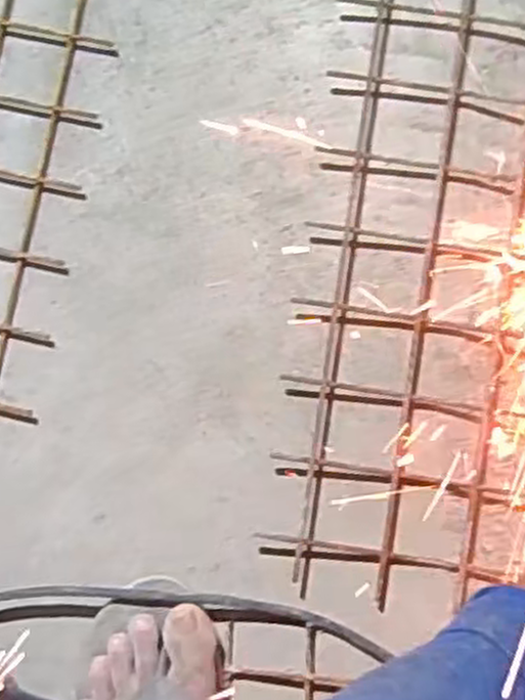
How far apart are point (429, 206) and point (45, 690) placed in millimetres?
436

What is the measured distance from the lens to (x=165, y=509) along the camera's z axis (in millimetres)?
574

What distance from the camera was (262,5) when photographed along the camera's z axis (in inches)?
22.50

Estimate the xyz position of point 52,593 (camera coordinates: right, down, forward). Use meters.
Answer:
(-0.148, 0.170, 0.565)

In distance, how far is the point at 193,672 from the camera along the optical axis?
1.754 feet

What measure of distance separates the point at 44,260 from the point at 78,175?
0.067m

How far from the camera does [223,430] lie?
57.6 cm

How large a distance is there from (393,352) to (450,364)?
43 millimetres

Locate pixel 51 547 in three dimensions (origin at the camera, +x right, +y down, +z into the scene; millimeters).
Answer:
(-150, 139, 567)

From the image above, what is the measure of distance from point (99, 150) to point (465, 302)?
28.5 cm

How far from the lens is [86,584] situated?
0.562 meters

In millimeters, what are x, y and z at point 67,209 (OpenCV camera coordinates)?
(-143, -103, 571)

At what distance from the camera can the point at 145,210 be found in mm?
574

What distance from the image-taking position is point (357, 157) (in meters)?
0.566

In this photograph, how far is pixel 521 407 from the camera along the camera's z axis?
1.913 ft

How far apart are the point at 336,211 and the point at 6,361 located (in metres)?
0.261

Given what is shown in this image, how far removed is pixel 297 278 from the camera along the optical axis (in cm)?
57.3

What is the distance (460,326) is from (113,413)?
0.254m
